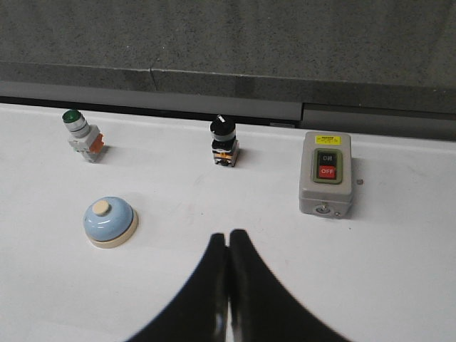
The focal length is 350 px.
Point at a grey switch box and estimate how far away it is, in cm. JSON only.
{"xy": [325, 182], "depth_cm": 40.4}
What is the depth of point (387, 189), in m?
0.453
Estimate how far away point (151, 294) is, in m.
0.390
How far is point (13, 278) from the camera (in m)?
0.415
